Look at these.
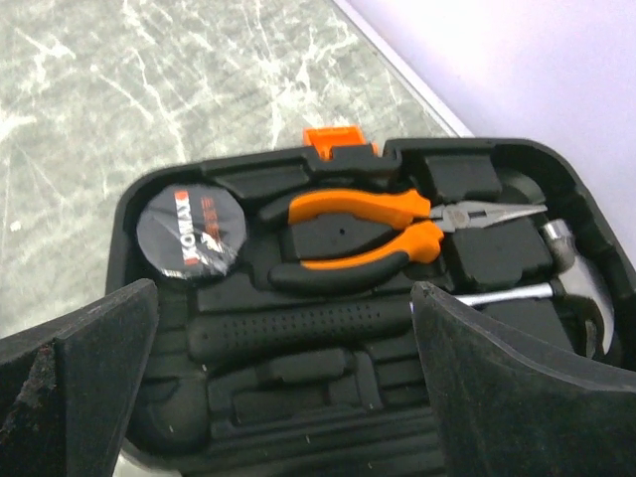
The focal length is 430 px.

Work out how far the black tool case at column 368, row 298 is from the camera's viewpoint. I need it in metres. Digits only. 0.214
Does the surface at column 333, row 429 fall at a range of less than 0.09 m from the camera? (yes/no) No
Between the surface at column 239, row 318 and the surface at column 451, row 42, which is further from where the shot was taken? surface at column 451, row 42
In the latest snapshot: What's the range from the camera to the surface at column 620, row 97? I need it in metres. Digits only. 0.232
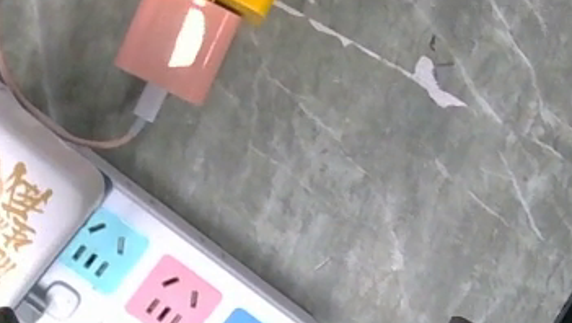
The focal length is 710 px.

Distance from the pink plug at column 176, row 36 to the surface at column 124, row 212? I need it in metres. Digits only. 0.081
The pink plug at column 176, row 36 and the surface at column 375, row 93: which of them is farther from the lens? surface at column 375, row 93
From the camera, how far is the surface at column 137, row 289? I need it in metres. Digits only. 0.319
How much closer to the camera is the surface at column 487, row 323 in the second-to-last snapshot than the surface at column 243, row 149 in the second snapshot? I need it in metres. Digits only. 0.244
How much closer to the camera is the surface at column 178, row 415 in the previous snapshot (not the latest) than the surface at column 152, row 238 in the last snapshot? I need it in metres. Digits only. 0.129
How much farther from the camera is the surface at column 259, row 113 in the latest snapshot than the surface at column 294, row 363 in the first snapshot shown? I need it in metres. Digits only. 0.160
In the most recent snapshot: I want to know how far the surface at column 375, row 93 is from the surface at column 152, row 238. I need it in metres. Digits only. 0.129
